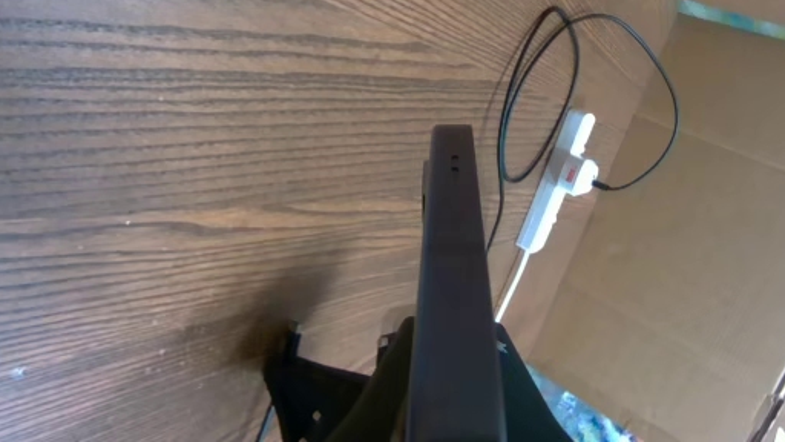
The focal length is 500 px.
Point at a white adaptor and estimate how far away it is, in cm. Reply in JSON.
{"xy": [571, 172], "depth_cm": 65.2}
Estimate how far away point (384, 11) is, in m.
0.304
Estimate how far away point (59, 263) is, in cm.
20.5
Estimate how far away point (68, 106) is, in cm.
18.5
